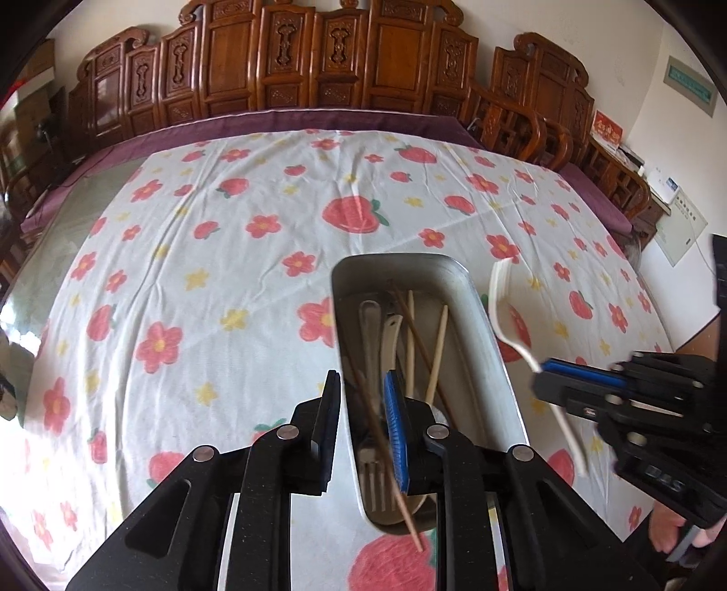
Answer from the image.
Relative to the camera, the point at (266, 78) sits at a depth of 79.4 centimetres.
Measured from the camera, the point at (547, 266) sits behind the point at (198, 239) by 4.7 centimetres.
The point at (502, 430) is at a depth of 18.2 centimetres.
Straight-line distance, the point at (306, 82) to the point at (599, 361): 125.7 centimetres.
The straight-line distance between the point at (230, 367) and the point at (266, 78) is 117.5 centimetres.
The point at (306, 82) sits 83.8 centimetres from the camera.
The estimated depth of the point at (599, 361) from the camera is 26.1 centimetres.
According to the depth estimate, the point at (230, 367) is 21.7 centimetres from the camera.
